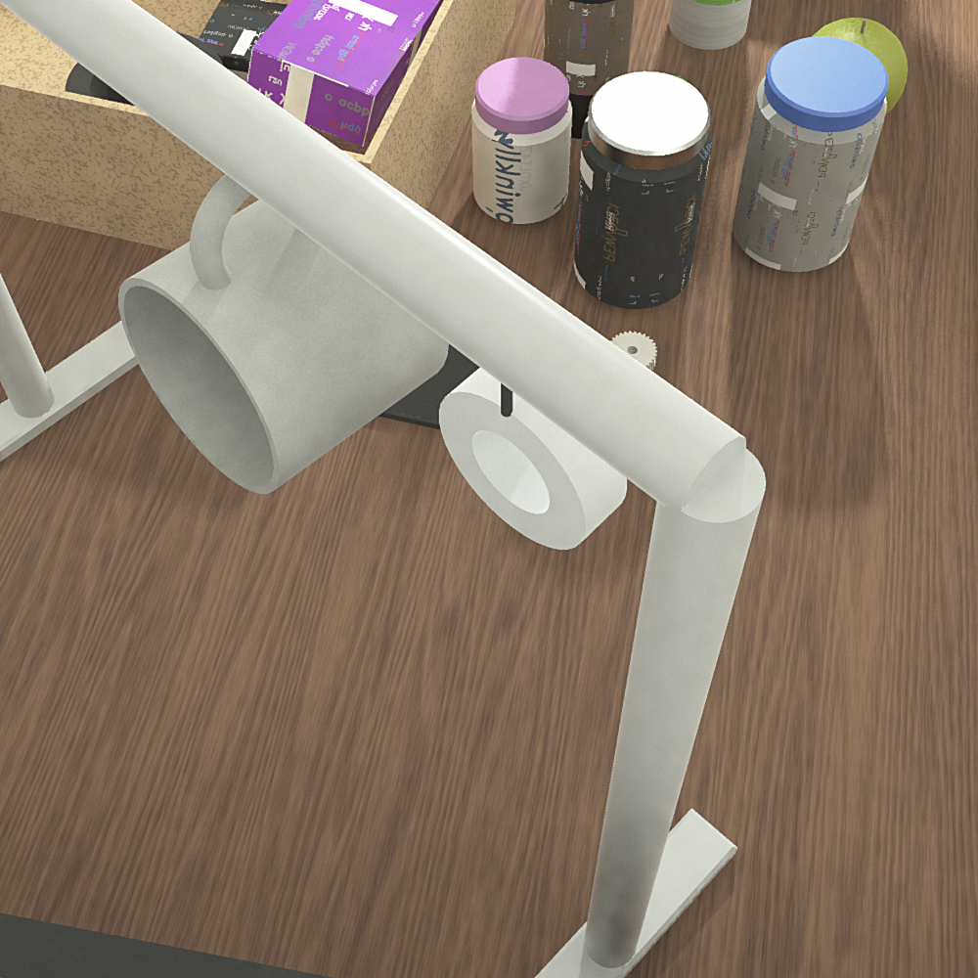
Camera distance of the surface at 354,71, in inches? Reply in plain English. Somewhere near 35.9 in.
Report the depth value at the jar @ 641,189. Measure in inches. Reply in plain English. 32.1 in from the camera.
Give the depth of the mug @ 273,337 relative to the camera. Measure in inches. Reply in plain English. That's 17.4 in.
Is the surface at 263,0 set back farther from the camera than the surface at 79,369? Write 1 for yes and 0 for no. 1
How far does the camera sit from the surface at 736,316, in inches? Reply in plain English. Around 35.7 in.
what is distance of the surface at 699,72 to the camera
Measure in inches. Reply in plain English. About 40.9 in.
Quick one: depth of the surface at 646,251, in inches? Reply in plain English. It's about 33.8 in away.
